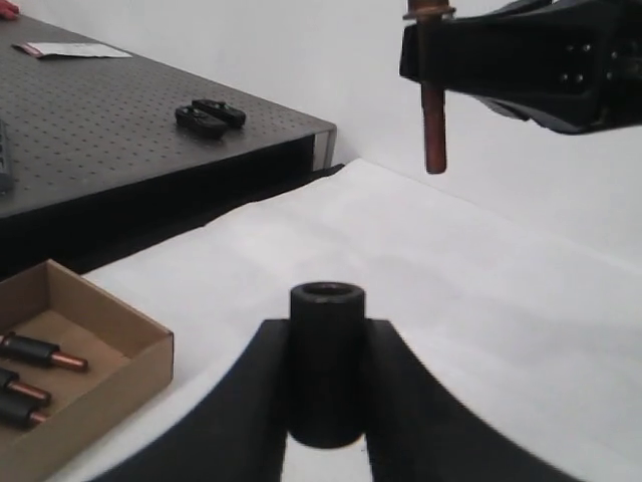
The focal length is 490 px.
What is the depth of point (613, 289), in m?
0.622
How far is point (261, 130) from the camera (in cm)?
80.2
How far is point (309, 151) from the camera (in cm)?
84.5
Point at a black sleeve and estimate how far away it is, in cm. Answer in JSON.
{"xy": [328, 371], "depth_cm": 10.7}
